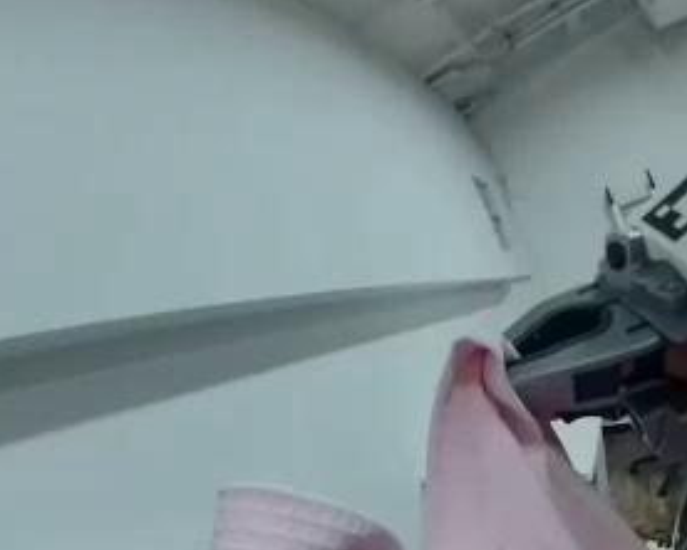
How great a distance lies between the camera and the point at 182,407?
2.341 ft

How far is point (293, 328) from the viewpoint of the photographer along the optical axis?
108.2 cm

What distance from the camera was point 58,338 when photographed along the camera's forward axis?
1.641 ft

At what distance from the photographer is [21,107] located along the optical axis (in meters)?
0.574

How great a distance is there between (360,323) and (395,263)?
23.8cm

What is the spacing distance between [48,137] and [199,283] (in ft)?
1.392

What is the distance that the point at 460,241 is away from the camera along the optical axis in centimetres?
204.6

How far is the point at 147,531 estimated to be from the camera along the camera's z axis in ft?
1.754

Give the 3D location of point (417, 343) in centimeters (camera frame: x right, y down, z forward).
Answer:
(32.0, 27.9, 163.0)

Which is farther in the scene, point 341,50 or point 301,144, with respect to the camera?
point 341,50

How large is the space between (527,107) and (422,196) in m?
2.302

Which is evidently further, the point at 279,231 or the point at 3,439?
the point at 279,231

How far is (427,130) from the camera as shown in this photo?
8.188 feet

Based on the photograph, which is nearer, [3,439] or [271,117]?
[3,439]

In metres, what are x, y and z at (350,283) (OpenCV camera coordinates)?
(0.022, 0.024, 1.109)

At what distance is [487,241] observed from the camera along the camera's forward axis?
2503 millimetres

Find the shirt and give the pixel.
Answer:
(512, 528)

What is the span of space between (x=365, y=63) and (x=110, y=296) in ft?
6.974
